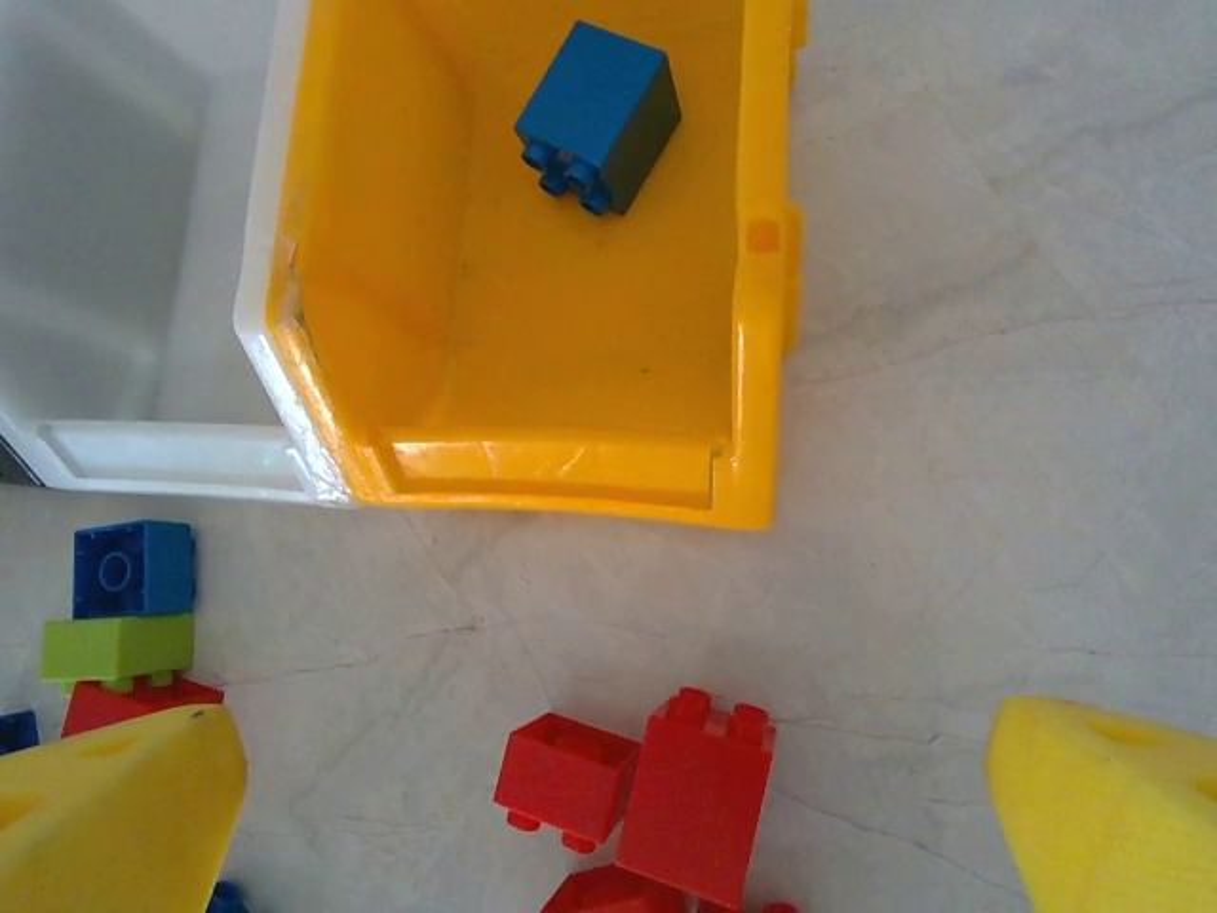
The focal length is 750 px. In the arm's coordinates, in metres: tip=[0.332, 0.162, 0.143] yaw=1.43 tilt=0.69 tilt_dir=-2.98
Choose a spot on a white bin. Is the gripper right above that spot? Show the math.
White bin: pixel (170, 459)
Where the gripper would land: (719, 663)
Error right in the picture ≈ -0.164 m
Error up in the picture ≈ 0.064 m
Picture right, in the arm's axes = (cos(yaw), sin(yaw)) = (cos(1.43), sin(1.43)) = (0.140, 0.990)
Picture up, in the arm's axes = (-sin(yaw), cos(yaw)) = (-0.990, 0.140)
Move = error right * picture right + error up * picture up = -0.164 * (0.140, 0.990) + 0.064 * (-0.990, 0.140) = (-0.086, -0.153) m
Target = tip + move = (0.332, 0.162) + (-0.086, -0.153) = (0.246, 0.009) m
Length of the move = sqrt((-0.086)^2 + (-0.153)^2) = 0.176 m
Lined up (within 0.02 m)? 0.176 >= 0.02, so no
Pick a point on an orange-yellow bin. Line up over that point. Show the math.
Orange-yellow bin: pixel (761, 286)
Where the gripper would land: (719, 663)
Error right in the picture ≈ 0.020 m
Error up in the picture ≈ 0.080 m
Picture right, in the arm's axes = (cos(yaw), sin(yaw)) = (cos(1.43), sin(1.43)) = (0.140, 0.990)
Picture up, in the arm's axes = (-sin(yaw), cos(yaw)) = (-0.990, 0.140)
Move = error right * picture right + error up * picture up = 0.020 * (0.140, 0.990) + 0.080 * (-0.990, 0.140) = (-0.076, 0.031) m
Target = tip + move = (0.332, 0.162) + (-0.076, 0.031) = (0.256, 0.193) m
Length of the move = sqrt((-0.076)^2 + 0.031^2) = 0.082 m
Lined up before moving (within 0.02 m)? 0.082 >= 0.02, so no
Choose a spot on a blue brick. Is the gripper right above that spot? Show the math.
Blue brick: pixel (596, 113)
Where the gripper would land: (719, 663)
Error right in the picture ≈ -0.024 m
Error up in the picture ≈ 0.156 m
Picture right, in the arm's axes = (cos(yaw), sin(yaw)) = (cos(1.43), sin(1.43)) = (0.140, 0.990)
Picture up, in the arm's axes = (-sin(yaw), cos(yaw)) = (-0.990, 0.140)
Move = error right * picture right + error up * picture up = -0.024 * (0.140, 0.990) + 0.156 * (-0.990, 0.140) = (-0.158, -0.002) m
Target = tip + move = (0.332, 0.162) + (-0.158, -0.002) = (0.174, 0.160) m
Length of the move = sqrt((-0.158)^2 + (-0.002)^2) = 0.158 m
Lined up (within 0.02 m)? 0.158 >= 0.02, so no
